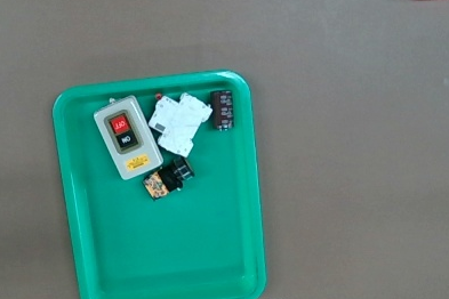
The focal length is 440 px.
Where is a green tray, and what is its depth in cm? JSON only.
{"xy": [183, 251], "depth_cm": 64.6}
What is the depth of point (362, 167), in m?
0.63
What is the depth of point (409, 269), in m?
0.66
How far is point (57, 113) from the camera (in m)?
0.59
